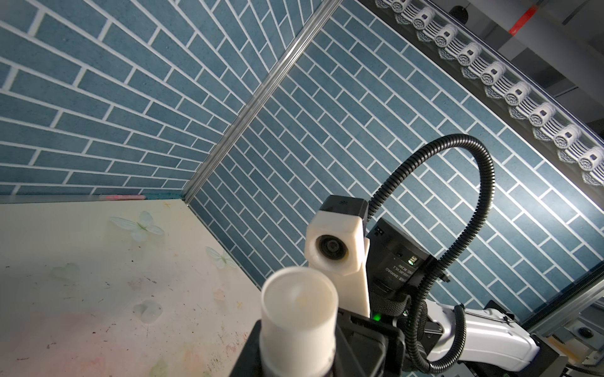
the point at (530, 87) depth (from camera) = 55.0 cm
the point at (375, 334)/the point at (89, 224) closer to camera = the point at (375, 334)
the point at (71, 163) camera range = 42.8 cm
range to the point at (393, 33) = 62.7 cm
